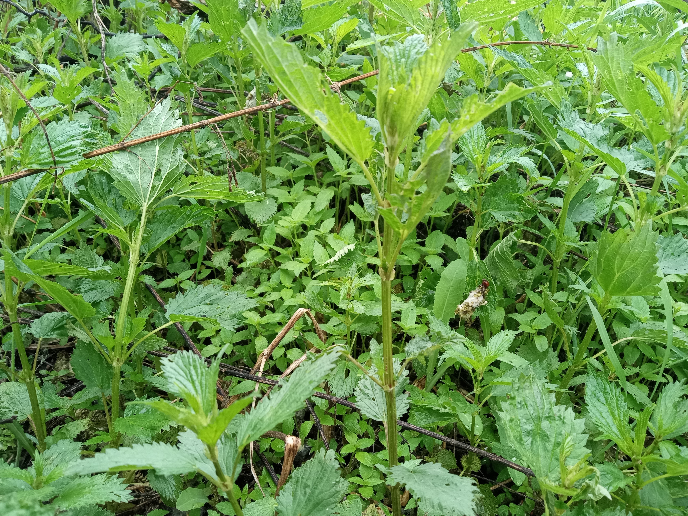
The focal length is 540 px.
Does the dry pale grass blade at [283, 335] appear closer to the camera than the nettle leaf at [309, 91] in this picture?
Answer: no
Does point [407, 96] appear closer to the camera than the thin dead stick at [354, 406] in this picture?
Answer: yes
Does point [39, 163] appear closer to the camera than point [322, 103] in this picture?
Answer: no
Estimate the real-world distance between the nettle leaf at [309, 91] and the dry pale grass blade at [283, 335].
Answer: The nettle leaf at [309, 91] and the dry pale grass blade at [283, 335] sit about 29.3 cm from each other.
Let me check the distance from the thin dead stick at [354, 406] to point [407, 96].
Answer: The segment joining the thin dead stick at [354, 406] and point [407, 96] has a length of 27.3 cm.
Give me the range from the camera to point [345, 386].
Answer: The z-distance from the camera to point [345, 386] is 47.5 cm.
